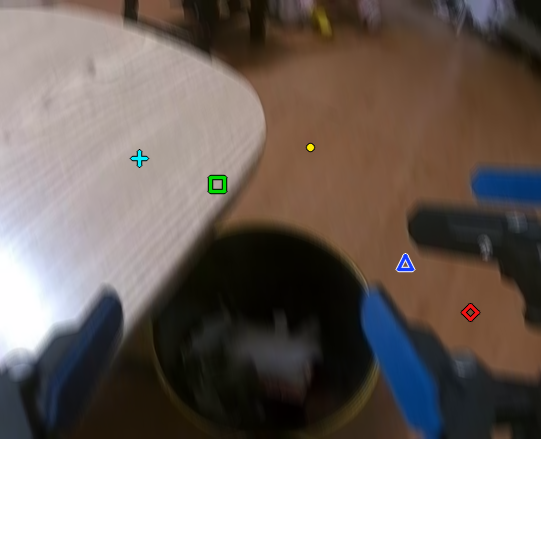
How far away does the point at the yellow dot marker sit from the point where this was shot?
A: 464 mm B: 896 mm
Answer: B
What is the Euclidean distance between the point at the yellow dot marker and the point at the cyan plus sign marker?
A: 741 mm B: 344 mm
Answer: A
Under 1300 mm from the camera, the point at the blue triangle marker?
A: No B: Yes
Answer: B
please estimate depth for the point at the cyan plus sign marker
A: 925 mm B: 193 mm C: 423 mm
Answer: B
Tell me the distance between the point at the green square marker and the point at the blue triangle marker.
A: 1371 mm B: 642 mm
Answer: B
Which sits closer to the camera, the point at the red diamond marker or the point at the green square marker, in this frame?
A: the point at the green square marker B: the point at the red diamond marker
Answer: A
